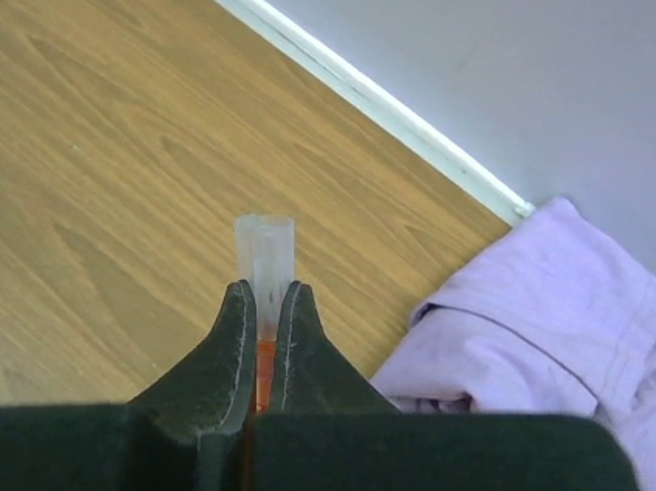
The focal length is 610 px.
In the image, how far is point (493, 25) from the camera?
424 mm

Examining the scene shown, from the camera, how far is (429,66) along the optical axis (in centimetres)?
47.1

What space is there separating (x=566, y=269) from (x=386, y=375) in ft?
0.53

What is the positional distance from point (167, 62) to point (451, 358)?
0.944ft

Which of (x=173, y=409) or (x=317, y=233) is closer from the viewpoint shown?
(x=173, y=409)

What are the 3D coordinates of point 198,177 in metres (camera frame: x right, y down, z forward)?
(-0.084, -0.044, 0.391)

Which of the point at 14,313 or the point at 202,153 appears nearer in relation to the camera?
the point at 14,313

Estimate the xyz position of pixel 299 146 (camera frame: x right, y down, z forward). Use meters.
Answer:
(-0.021, -0.071, 0.434)

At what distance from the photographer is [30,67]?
394 millimetres

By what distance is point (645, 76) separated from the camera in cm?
39.0

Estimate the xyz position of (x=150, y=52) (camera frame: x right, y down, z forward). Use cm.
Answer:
(-13.1, -14.2, 43.7)

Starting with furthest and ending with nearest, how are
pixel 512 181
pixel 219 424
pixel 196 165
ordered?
pixel 512 181, pixel 196 165, pixel 219 424

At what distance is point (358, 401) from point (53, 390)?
0.853 feet

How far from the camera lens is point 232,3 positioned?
50.3 centimetres

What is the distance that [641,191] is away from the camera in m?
0.44

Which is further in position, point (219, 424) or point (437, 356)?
point (437, 356)

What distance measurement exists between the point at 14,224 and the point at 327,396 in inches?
12.13

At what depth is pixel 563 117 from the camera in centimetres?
43.6

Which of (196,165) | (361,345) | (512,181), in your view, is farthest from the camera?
(512,181)

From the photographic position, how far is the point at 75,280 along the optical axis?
1.077 ft

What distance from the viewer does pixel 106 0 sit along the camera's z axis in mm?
451

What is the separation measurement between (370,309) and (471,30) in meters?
0.21

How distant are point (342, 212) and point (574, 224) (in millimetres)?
172
